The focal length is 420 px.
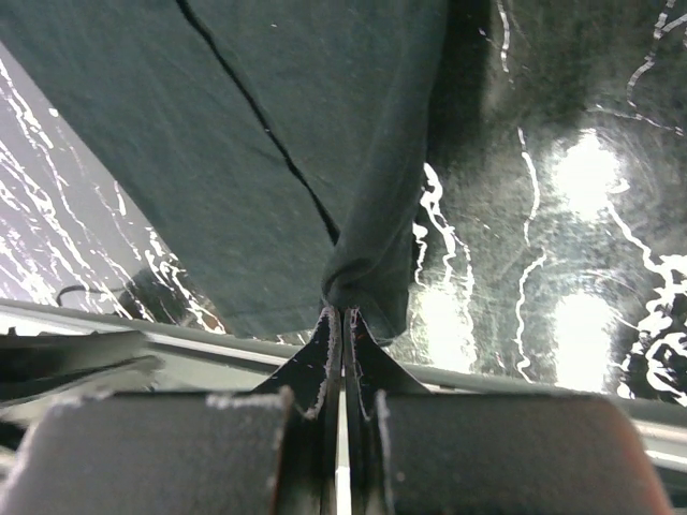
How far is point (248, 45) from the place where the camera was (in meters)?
0.190

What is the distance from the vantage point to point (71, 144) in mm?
291

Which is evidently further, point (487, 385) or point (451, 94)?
point (487, 385)

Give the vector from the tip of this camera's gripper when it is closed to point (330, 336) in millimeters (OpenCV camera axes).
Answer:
(-3, 1, -35)

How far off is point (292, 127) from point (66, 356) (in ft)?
0.699

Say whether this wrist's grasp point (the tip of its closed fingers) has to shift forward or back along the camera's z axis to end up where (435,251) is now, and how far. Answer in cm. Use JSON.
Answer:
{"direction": "forward", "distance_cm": 6.5}

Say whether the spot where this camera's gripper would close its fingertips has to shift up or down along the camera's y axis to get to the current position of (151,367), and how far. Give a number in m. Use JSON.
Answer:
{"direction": "down", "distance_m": 0.050}

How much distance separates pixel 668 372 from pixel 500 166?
131mm

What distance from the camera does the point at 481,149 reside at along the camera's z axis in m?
0.174

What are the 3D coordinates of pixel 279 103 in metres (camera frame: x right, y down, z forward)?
(-0.033, -0.076, 0.202)

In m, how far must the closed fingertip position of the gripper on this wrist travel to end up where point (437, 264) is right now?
0.086

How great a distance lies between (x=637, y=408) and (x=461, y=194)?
16.5cm

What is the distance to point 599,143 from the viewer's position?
154 millimetres

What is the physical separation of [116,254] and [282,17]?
0.871ft

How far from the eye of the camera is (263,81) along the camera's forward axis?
19.8 centimetres

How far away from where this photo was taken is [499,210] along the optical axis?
0.186 meters

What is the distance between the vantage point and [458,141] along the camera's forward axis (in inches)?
6.93

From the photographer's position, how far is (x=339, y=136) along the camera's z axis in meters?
0.198

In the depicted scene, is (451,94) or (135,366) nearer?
(451,94)

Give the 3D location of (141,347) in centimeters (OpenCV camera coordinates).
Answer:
(-15.0, 6.2, 30.4)

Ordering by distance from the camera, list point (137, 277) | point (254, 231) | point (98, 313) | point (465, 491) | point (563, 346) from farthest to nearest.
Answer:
point (98, 313), point (137, 277), point (254, 231), point (563, 346), point (465, 491)

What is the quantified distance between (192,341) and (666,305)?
357mm

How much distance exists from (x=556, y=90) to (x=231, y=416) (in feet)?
0.528

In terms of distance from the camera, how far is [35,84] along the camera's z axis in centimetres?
26.9

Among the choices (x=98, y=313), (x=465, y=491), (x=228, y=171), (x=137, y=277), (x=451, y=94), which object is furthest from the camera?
(x=98, y=313)

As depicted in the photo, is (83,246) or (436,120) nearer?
(436,120)

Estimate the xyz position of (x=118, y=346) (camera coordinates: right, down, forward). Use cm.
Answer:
(-16.0, 5.9, 29.1)
